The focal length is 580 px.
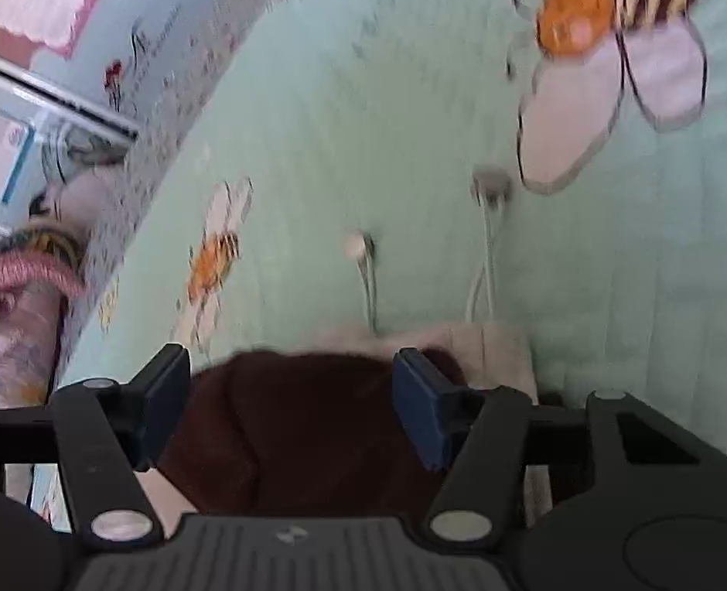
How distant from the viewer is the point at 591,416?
0.085m

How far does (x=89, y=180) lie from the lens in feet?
5.585

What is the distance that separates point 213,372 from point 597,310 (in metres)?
0.137

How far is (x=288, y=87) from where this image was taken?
473mm

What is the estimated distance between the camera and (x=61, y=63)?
1961 mm

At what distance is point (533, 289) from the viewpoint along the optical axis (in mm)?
182

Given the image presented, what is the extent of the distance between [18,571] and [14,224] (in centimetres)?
277.4

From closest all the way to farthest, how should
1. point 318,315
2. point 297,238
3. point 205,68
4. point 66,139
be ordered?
point 318,315
point 297,238
point 205,68
point 66,139

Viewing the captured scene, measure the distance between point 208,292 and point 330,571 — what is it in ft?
1.398

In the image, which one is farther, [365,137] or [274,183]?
[274,183]

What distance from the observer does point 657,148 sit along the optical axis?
15.3cm

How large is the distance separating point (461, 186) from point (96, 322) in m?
0.825

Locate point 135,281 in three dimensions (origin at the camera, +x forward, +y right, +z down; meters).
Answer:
(0.728, -0.301, -0.014)

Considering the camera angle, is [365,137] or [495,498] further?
[365,137]

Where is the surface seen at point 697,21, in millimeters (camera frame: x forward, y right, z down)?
(147, 111, -82)

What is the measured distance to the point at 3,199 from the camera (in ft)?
7.296

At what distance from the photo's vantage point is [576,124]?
0.608ft

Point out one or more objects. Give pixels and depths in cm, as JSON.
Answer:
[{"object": "brown fabric", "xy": [309, 429], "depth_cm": 16.9}]
